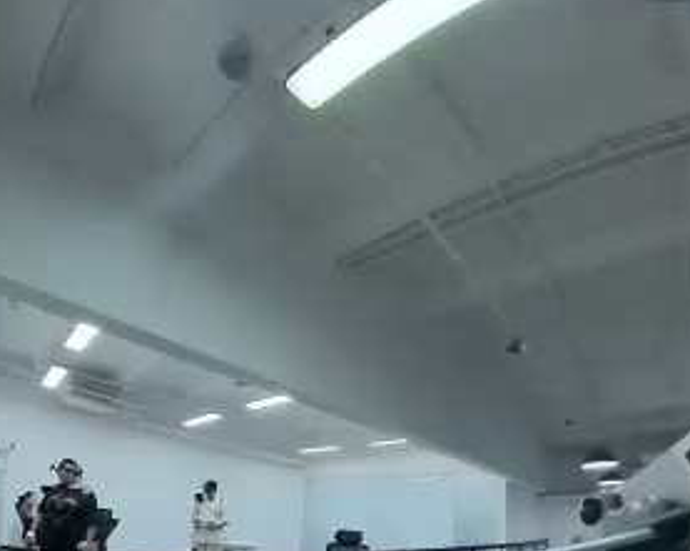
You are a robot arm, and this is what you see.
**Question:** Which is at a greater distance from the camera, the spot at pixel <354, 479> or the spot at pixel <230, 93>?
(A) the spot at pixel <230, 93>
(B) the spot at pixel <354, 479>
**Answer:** B

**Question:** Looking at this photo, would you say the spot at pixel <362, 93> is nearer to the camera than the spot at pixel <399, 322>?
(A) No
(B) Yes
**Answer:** B

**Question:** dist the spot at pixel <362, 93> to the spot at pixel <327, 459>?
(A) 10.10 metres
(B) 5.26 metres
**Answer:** B

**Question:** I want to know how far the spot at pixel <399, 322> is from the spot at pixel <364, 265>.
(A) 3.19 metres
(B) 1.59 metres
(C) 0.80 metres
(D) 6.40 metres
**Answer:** C

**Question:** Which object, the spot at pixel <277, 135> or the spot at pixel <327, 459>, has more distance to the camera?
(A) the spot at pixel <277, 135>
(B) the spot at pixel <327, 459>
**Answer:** B

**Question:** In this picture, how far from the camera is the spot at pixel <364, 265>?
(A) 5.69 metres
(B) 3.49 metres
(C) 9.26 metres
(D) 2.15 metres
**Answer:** B

